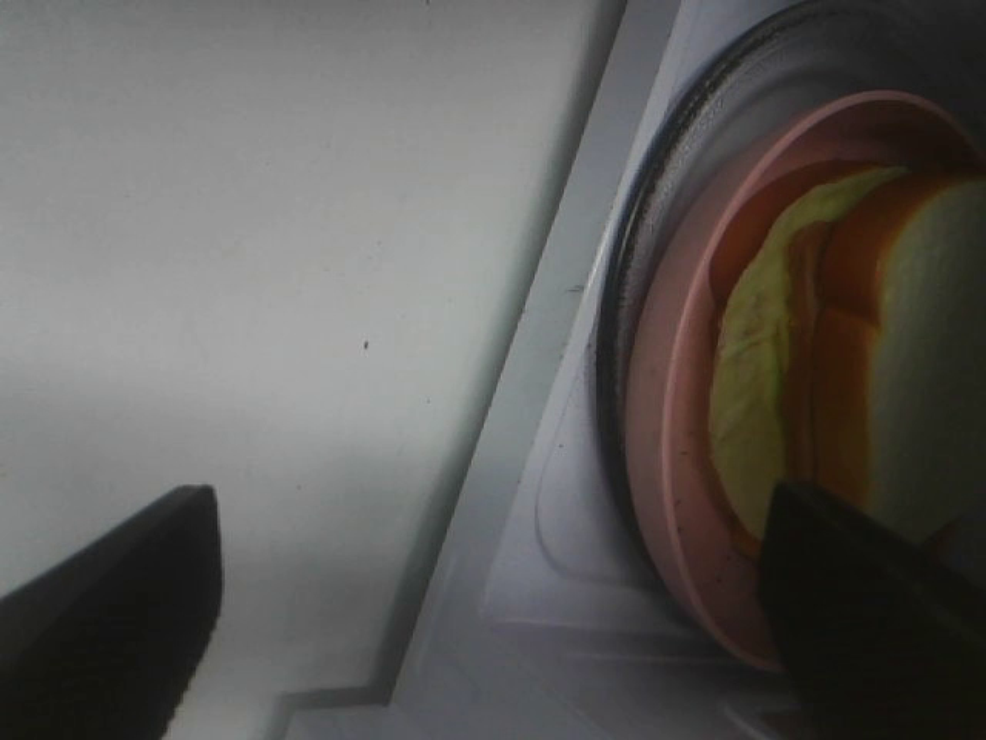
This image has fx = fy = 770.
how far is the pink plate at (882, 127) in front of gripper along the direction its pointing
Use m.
about 0.191 m
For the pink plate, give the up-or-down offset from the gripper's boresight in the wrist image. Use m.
up 0.044 m
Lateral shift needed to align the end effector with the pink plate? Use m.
right 0.147 m
